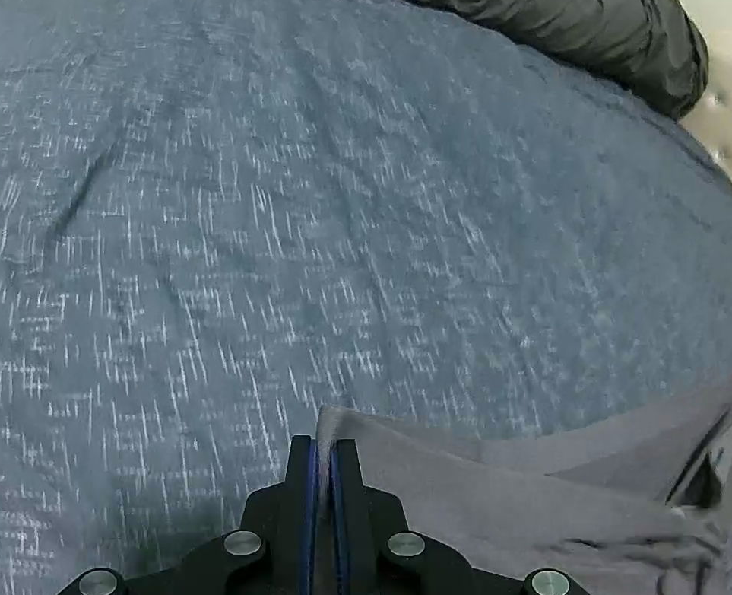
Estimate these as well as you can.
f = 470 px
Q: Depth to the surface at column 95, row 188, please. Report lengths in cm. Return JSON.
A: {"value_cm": 20.2}
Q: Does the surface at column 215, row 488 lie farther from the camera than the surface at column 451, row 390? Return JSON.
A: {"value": false}
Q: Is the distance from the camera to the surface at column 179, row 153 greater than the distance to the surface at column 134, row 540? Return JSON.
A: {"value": true}
